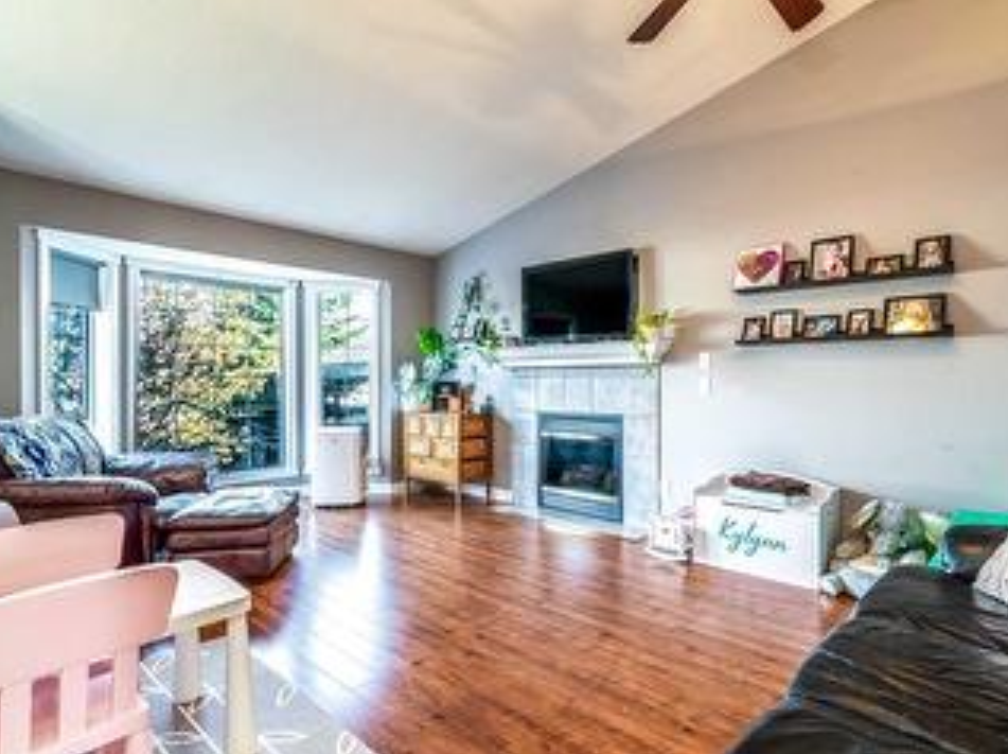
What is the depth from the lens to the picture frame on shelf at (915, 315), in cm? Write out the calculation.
Edge pixels: (882, 315), (946, 315)
Physical span across the view ≈ 34.5 cm
Span in the image = 946 - 882 = 64 px
Focal length ≈ 610 px
Depth = focal length × physical span / span in the image = 610 × 34.5 / 64 = 328.8 cm
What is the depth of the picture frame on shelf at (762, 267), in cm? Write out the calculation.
Edge pixels: (734, 266), (783, 266)
Physical span across the view ≈ 31.0 cm
Span in the image = 783 - 734 = 49 px
Depth = focal length × physical span / span in the image = 610 × 31.0 / 49 = 385.9 cm
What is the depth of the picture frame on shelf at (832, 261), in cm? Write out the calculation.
Edge pixels: (832, 236), (832, 281)
Physical span across the view ≈ 26.7 cm
Span in the image = 281 - 236 = 45 px
Depth = focal length × physical span / span in the image = 610 × 26.7 / 45 = 361.9 cm
